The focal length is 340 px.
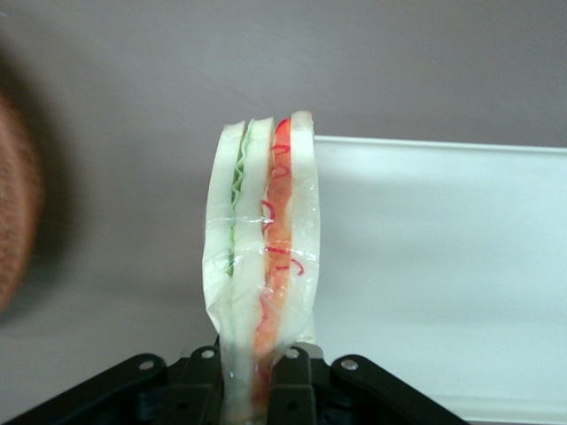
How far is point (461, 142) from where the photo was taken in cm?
27.9

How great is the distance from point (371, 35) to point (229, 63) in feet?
0.362

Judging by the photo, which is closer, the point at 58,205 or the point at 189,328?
the point at 58,205

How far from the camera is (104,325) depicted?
1.068 ft

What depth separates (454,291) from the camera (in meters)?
0.311

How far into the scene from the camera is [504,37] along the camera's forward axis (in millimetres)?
259

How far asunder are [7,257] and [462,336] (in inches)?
15.09

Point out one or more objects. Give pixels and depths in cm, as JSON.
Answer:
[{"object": "sandwich", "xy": [263, 257], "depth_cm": 13.9}]

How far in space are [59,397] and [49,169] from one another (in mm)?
251

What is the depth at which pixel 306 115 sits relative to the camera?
0.604 ft

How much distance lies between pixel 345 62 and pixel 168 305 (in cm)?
26.1

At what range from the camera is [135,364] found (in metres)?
0.108

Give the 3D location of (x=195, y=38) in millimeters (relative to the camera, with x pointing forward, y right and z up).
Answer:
(261, -69, 137)

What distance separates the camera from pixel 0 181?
0.231 m

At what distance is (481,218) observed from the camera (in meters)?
0.293

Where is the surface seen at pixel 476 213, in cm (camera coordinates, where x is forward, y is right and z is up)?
(29.2, 16.2, 0.3)

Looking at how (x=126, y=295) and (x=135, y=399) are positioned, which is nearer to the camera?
(x=135, y=399)

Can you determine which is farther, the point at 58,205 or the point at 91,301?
the point at 91,301
